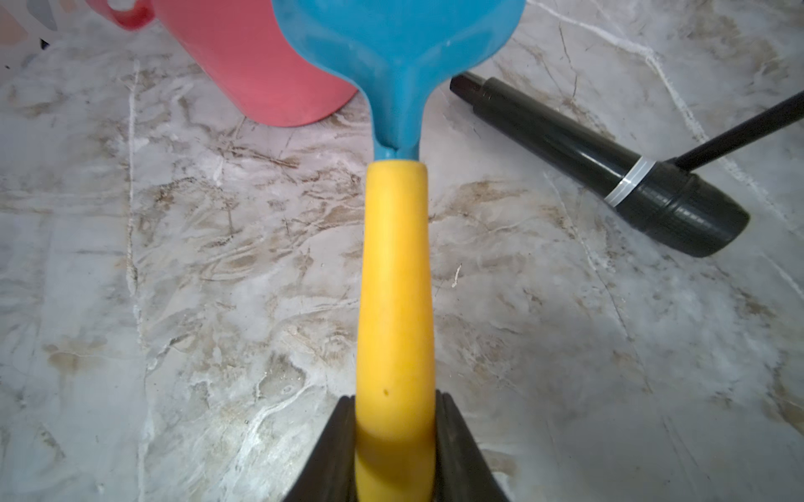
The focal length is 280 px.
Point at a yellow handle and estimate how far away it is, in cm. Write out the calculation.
Location: (395, 398)
Edge pixels: (358, 331), (433, 331)
Span in pixels = 433 − 358 = 75 px
Physical span ≈ 2.0 cm
Distance = focal length × physical span ÷ span in pixels = 280 × 2.0 ÷ 75 = 7.5 cm
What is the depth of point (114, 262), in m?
0.260
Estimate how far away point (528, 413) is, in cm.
18.8
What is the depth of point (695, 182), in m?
0.186
